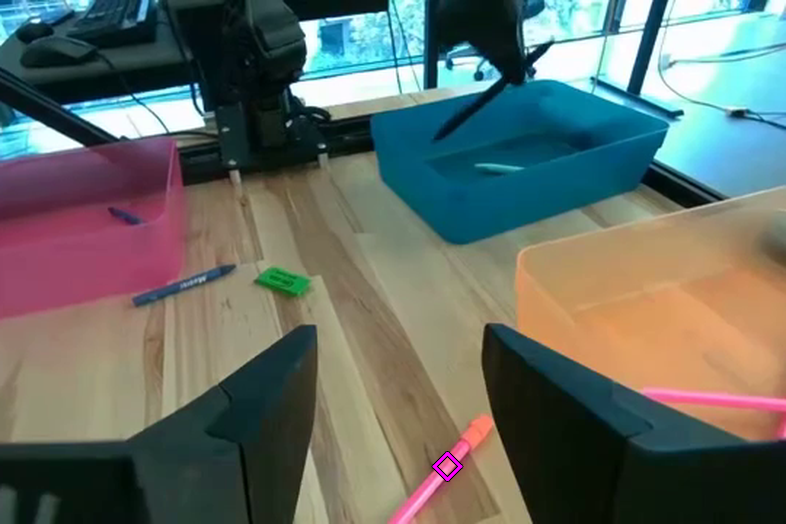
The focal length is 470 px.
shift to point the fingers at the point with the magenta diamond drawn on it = Right by 0.038 meters and down by 0.144 meters
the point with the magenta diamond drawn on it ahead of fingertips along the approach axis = 0.111 meters
